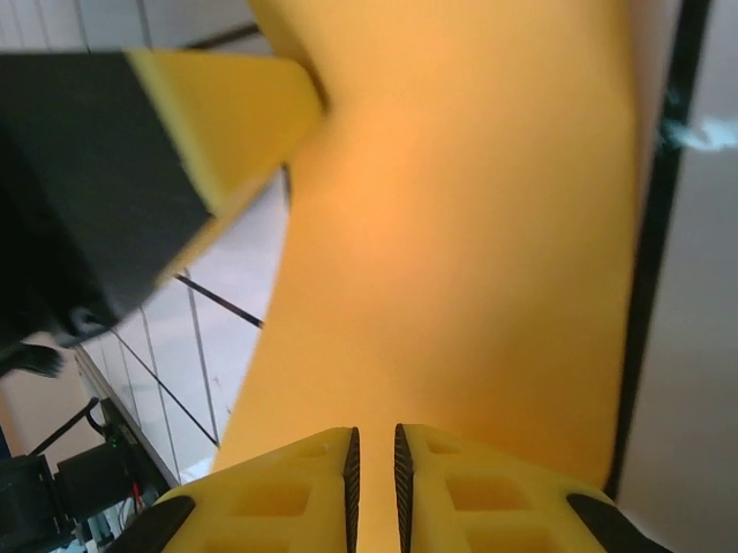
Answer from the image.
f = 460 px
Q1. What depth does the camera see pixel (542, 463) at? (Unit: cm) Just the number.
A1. 9.4

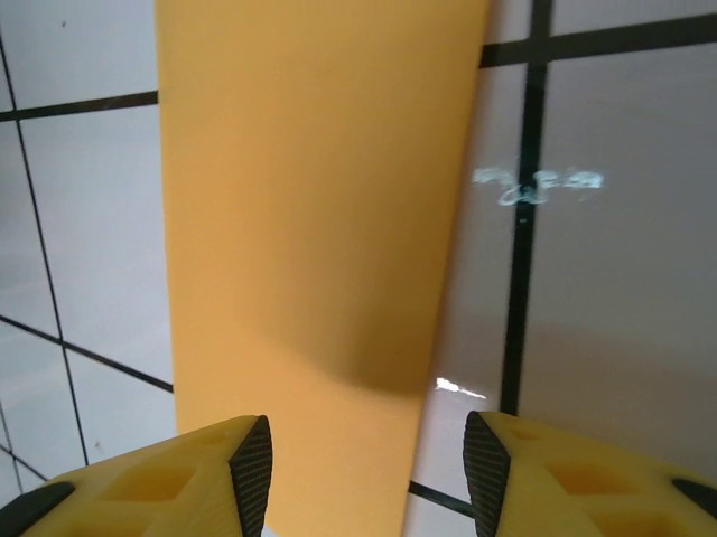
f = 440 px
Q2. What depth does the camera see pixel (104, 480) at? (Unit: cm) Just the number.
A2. 6.4

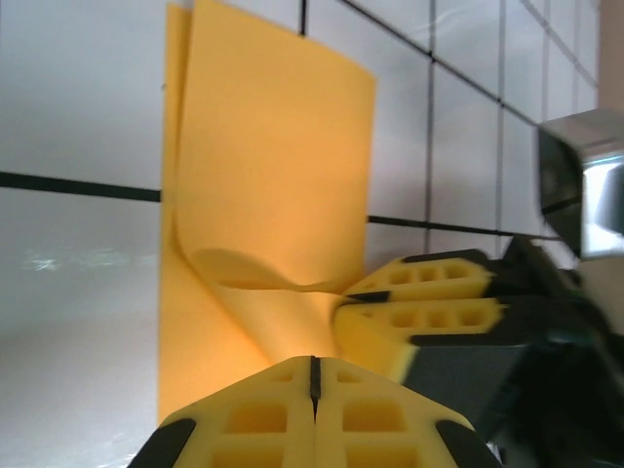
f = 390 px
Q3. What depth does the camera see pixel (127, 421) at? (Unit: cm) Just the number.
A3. 11.5

